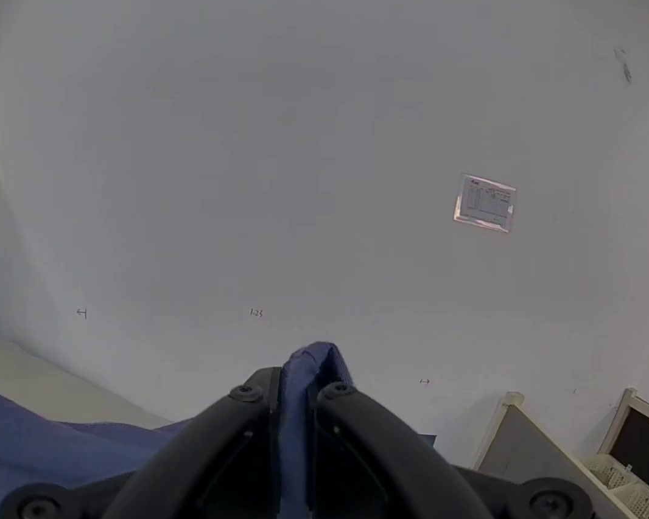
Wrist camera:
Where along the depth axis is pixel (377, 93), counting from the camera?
Around 103.6 centimeters
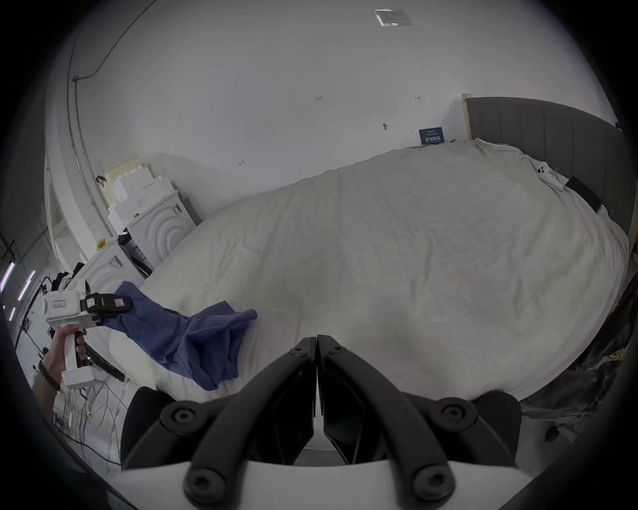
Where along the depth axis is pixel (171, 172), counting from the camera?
Around 119.5 centimeters
